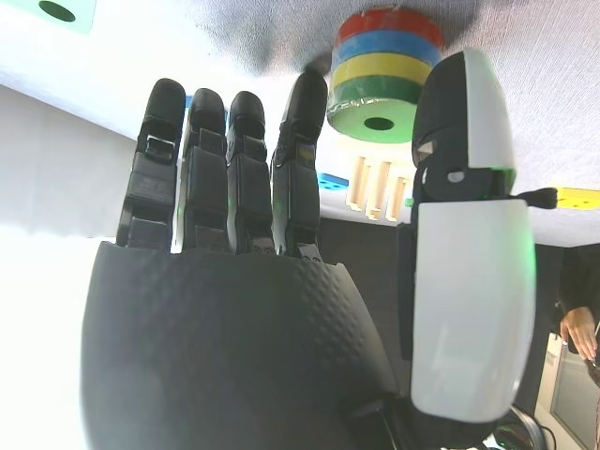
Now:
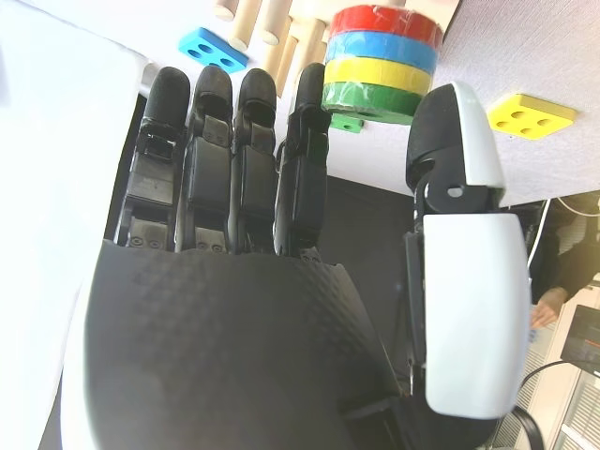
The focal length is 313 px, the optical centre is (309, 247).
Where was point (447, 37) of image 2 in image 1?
hidden
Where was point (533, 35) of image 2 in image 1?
[552, 167]
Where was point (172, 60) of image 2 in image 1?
hidden
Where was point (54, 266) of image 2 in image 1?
hidden
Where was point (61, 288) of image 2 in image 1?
hidden
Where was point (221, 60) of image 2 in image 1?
[333, 185]
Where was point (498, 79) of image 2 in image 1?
[538, 182]
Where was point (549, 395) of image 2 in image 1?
out of view
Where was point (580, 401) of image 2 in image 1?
out of view
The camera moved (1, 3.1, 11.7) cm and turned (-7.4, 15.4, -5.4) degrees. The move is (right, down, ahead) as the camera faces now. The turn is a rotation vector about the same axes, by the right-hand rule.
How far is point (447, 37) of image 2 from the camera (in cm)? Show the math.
In image 1: hidden, so can't triangulate
Depth by eye ~ 18.0 cm
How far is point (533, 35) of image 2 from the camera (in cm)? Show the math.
In image 1: (552, 167)
Lens distortion: too large to triangulate
Depth by eye ~ 16.0 cm
